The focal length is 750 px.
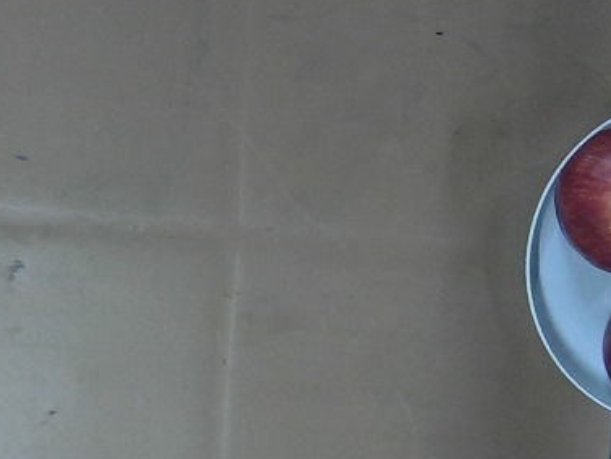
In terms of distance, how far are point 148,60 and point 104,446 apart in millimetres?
215

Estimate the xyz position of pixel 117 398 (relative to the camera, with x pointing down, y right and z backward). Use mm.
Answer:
(95, -106, -416)

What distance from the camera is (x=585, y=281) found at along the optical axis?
16.73 inches

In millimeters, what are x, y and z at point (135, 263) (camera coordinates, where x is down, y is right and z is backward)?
(19, -94, -415)

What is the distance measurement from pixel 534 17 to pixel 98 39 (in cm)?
23.9

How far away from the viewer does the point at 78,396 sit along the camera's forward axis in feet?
1.360

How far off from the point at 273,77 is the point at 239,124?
1.24 inches

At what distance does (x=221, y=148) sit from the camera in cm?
41.7

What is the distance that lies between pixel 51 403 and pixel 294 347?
0.139 meters

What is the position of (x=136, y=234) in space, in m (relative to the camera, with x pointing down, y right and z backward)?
(0.003, -0.093, -0.415)

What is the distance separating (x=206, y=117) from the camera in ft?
1.364

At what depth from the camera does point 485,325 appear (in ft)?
1.407

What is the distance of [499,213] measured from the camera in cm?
42.8

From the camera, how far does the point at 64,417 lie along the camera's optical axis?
414 mm

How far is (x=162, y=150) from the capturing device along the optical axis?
1.360ft

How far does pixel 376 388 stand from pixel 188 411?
10.8 cm

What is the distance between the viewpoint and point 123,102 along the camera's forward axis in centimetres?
41.3

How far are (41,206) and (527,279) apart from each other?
0.267 meters
